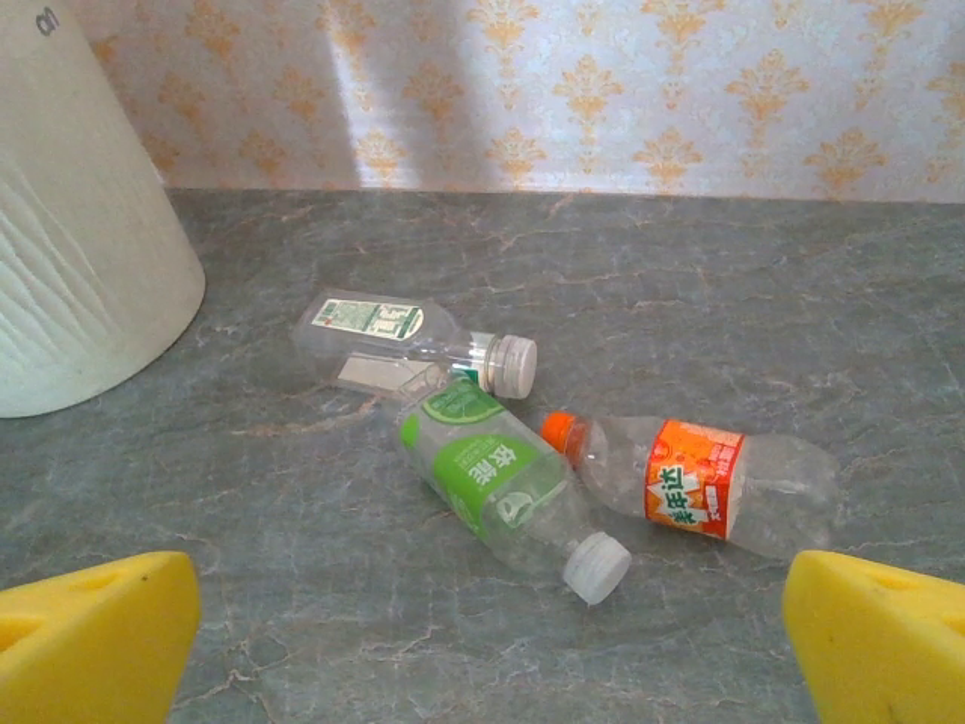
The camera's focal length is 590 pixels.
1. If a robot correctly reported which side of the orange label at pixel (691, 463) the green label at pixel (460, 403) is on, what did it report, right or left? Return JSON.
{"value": "left"}
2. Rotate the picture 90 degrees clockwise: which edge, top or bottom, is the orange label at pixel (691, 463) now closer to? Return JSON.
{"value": "bottom"}
